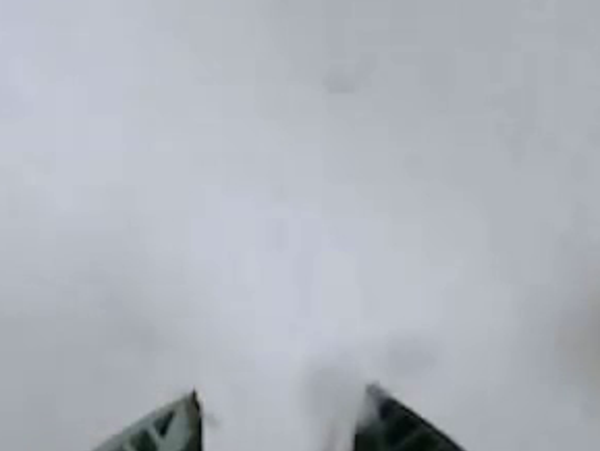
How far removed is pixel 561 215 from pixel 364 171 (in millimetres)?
40

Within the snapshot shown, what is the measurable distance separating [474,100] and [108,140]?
76mm

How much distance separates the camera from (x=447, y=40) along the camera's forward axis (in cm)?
20.2

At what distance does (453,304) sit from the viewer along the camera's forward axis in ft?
0.61

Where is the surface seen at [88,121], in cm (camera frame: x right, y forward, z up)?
(-4.4, 19.3, 2.1)

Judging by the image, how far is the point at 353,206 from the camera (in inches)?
7.48

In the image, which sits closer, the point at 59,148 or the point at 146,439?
the point at 146,439

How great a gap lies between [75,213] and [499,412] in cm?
9.1

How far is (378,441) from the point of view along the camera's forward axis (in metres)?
0.12

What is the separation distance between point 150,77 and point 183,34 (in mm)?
12

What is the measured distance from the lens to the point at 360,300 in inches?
7.25

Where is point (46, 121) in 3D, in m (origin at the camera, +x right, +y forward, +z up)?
(-0.052, 0.192, 0.021)

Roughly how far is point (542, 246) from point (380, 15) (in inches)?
2.35

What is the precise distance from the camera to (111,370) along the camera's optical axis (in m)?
0.18

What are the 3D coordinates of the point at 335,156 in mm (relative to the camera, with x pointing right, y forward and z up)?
(7, 193, 14)

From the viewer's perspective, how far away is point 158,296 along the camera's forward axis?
18.2cm

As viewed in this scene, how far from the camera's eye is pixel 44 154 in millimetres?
190

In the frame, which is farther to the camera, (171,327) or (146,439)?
(171,327)

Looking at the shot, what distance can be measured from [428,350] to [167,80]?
0.08m

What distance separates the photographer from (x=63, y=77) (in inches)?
7.68
